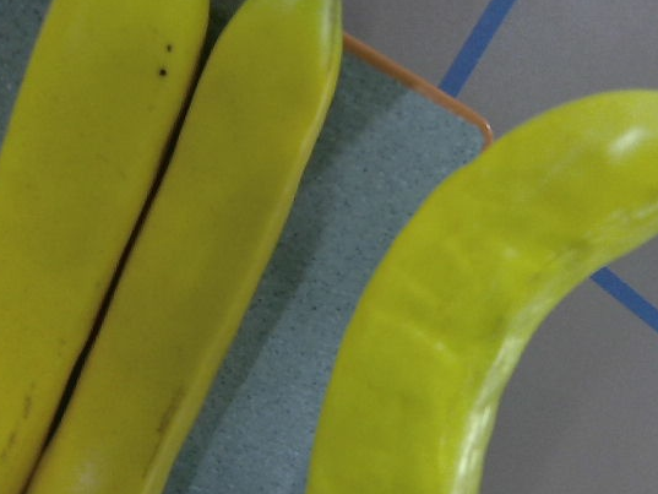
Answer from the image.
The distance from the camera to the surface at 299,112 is 15.0 cm.
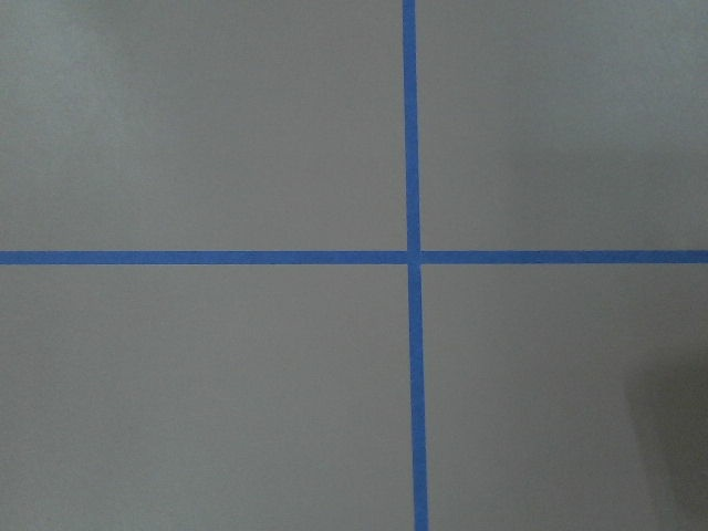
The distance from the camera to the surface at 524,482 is 36.9 cm.
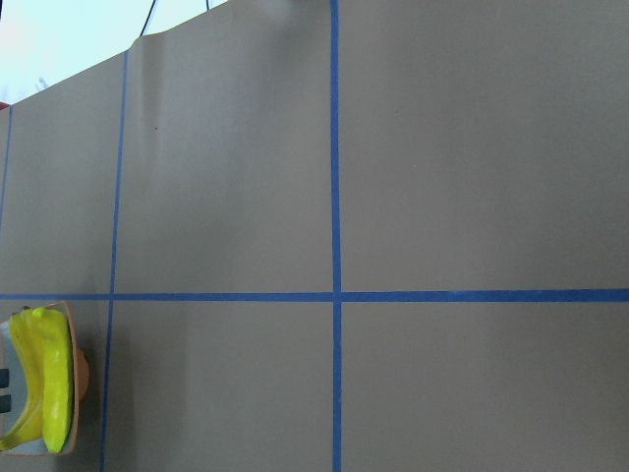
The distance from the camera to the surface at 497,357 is 38.6 cm.
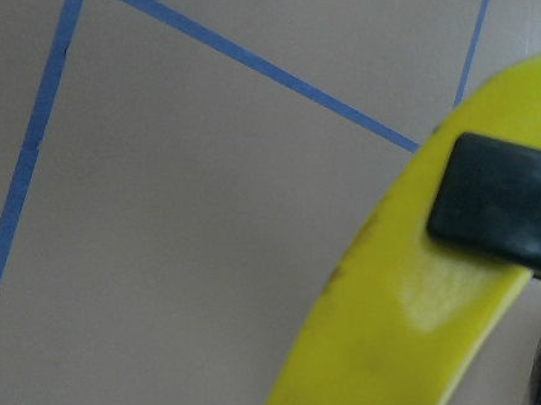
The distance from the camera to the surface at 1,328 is 32.2 cm.
